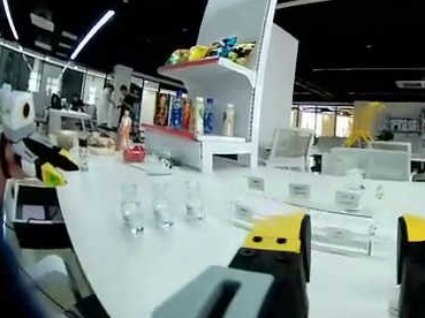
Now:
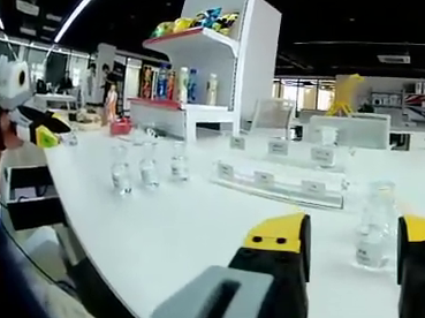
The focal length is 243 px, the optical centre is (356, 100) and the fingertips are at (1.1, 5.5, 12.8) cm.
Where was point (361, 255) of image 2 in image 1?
[392, 311]
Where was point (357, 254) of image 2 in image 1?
[389, 310]
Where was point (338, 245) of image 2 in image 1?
[367, 301]
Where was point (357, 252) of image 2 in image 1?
[389, 309]
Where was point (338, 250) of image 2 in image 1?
[367, 306]
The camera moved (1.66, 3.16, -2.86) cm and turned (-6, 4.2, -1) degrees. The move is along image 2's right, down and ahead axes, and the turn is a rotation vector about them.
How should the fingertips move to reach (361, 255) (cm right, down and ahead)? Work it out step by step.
Match in image 1: (392, 311)
Lens distortion: too large to triangulate
Depth: about 25.0 cm
Right of the camera: about 0.5 cm
Down from the camera: about 18.7 cm
Offset = (right, down, depth) - fingertips = (0.5, 18.7, 25.0) - (1.1, 5.5, 12.8) = (-0.6, 13.2, 12.2) cm
If I closed now, would that point be between the fingertips? no
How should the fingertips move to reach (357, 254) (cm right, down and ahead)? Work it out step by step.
Match in image 1: (389, 310)
Lens distortion: too large to triangulate
Depth: about 25.4 cm
Right of the camera: about 0.1 cm
Down from the camera: about 18.8 cm
Offset = (right, down, depth) - fingertips = (0.1, 18.8, 25.4) - (1.1, 5.5, 12.8) = (-1.0, 13.3, 12.6) cm
If I closed now, would that point be between the fingertips? no
